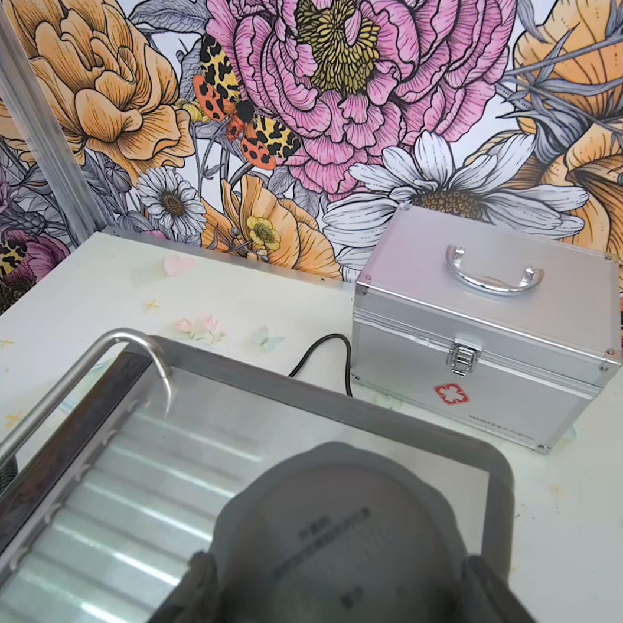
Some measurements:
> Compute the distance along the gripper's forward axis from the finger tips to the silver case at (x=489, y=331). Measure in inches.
11.5 inches
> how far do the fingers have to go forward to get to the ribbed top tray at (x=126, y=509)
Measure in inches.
2.2 inches
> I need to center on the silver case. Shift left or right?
right
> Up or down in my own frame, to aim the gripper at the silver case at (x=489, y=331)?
down
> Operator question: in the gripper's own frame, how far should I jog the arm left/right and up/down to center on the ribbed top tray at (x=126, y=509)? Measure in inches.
left by 3.5 inches, then down by 1.6 inches
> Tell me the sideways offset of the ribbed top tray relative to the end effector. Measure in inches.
left by 3.5 inches
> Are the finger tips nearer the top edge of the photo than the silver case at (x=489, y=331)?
no
